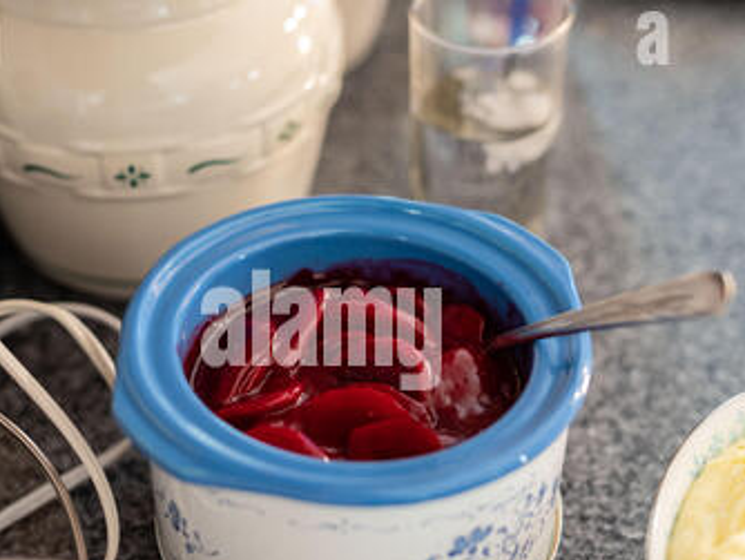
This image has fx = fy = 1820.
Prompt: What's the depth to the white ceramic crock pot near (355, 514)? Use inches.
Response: 27.5 in

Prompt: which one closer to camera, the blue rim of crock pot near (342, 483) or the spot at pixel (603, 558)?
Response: The blue rim of crock pot near (342, 483)

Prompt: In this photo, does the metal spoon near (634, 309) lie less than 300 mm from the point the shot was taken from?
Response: No

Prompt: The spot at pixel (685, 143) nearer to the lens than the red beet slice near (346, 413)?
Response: No

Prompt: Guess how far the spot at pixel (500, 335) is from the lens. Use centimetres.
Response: 77.8 cm

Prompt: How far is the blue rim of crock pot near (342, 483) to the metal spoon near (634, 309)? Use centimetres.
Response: 13.7 cm

